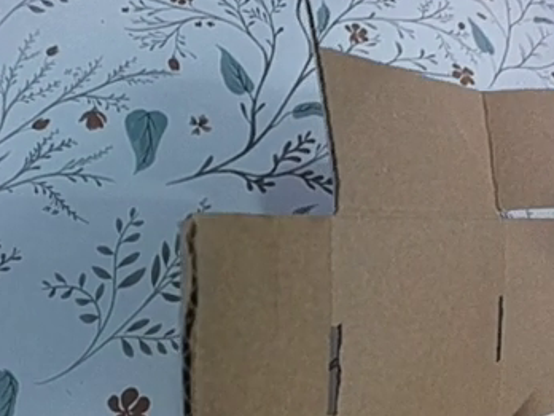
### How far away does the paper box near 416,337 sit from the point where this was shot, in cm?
19.6 cm

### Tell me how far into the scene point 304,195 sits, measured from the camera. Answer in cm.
25.4 cm

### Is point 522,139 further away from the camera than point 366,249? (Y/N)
Y

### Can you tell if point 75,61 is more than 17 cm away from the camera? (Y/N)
Y

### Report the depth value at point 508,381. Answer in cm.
23.2 cm

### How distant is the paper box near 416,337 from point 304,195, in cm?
8.8 cm

